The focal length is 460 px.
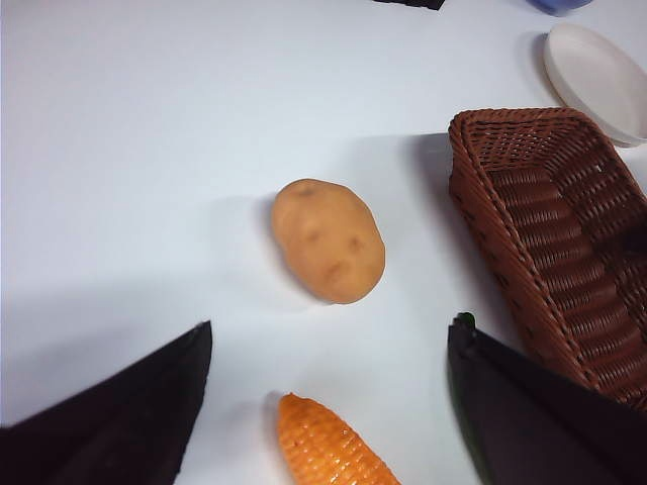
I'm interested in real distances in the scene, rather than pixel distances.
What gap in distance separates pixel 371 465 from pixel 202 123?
0.916 ft

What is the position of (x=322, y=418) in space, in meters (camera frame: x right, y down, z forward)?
(-0.004, 0.093, 0.243)

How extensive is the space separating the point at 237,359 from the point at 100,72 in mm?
247

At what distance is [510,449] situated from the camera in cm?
9.9

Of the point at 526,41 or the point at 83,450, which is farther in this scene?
the point at 526,41

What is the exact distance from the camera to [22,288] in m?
0.270

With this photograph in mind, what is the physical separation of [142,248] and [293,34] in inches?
10.95

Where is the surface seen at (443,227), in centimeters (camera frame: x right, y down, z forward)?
(10.1, -1.4, 41.4)

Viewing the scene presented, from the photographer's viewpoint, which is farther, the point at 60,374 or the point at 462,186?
the point at 462,186

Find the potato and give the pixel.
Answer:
(329,241)

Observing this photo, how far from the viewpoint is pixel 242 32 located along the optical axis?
43.6cm

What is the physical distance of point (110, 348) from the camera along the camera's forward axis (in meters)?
0.272

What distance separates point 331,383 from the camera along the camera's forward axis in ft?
1.019

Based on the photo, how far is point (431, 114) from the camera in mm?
483

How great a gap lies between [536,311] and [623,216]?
0.171 metres

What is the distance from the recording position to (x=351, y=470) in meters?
0.230

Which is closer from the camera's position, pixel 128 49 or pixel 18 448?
pixel 18 448

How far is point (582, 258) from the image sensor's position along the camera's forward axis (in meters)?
0.427
